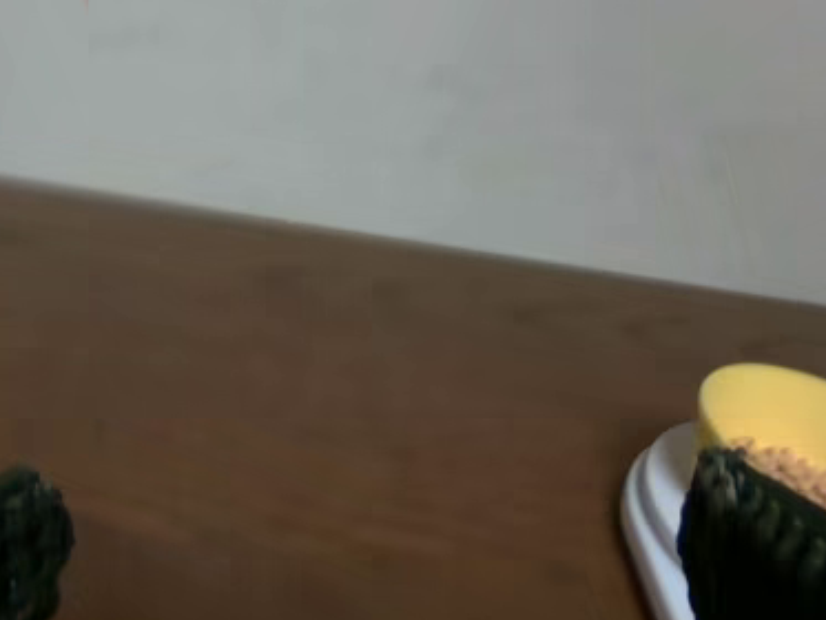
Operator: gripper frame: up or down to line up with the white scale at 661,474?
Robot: down
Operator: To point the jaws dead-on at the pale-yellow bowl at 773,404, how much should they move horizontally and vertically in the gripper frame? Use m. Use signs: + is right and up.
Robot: [0.208, -0.164]
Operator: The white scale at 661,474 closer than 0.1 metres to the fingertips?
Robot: no
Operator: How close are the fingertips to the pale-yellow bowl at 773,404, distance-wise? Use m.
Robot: 0.352
